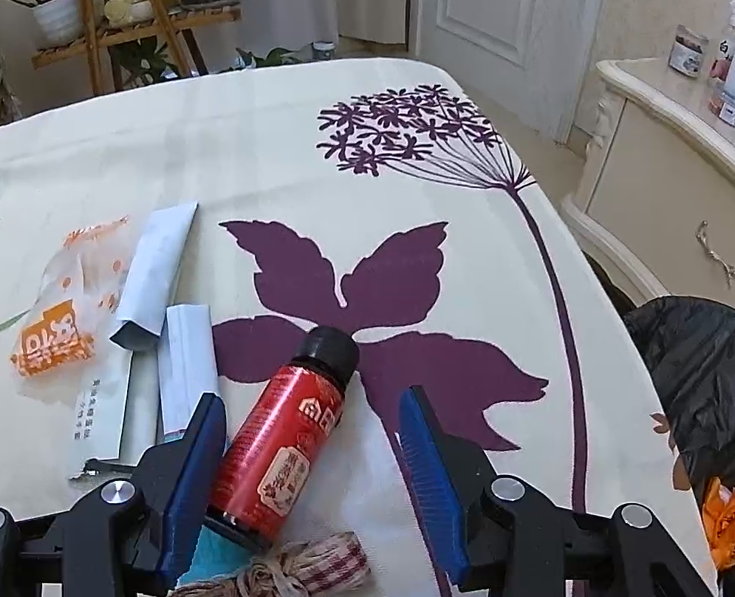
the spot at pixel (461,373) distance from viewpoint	6 in
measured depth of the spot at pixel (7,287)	7 in
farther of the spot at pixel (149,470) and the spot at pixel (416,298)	the spot at pixel (416,298)
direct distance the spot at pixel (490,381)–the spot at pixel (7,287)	9 in
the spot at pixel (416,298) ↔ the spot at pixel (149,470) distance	5 in
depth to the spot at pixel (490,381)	6 in
